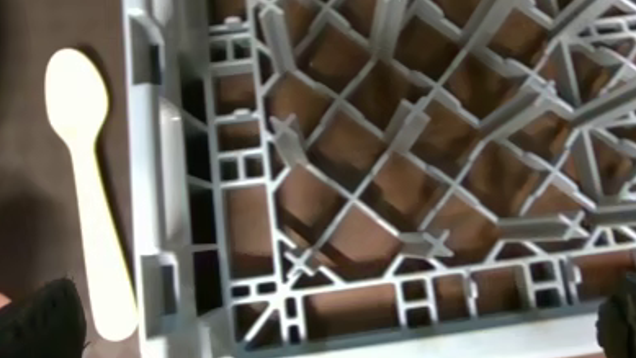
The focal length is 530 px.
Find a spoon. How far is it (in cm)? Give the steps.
Position in the image: (74, 87)
Edge pixels: (66, 49), (124, 337)
Apparent size = sqrt((124 - 66)^2 + (337 - 49)^2) = 294 px
True size ≈ 16.2 cm
Depth = focal length * true size / apparent size = 530 * 16.2 / 294 = 29.2 cm
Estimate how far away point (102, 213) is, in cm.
28.4
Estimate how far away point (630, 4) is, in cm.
30.0
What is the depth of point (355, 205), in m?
0.293
